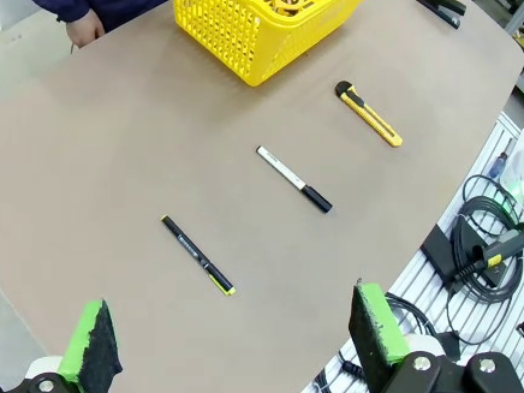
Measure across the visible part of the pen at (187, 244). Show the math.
Physical size ≈ 13.5 cm
Edge pixels: (162, 217), (233, 294)
Size in the image = sqrt((233 - 162)^2 + (294 - 217)^2) = 105 px
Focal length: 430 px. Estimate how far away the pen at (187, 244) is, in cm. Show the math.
Distance = focal length * physical size / size in the image = 430 * 13.5 / 105 = 55.3 cm
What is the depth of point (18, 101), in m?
0.622
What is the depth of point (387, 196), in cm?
62.5
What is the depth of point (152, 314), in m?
0.510
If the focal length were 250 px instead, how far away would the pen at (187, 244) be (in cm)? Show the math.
Distance = focal length * physical size / size in the image = 250 * 13.5 / 105 = 32.1 cm
